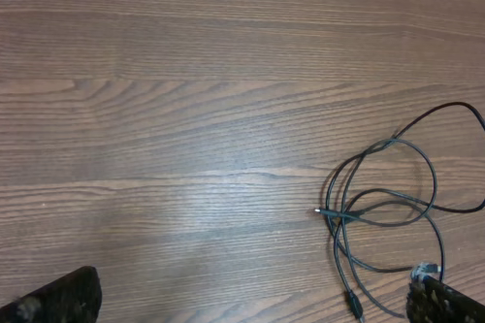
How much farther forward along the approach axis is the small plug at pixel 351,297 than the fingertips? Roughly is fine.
9 in.
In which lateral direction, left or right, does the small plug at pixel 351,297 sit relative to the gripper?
Right.
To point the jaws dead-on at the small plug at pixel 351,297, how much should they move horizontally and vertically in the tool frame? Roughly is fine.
Right by 5 in, down by 10 in.
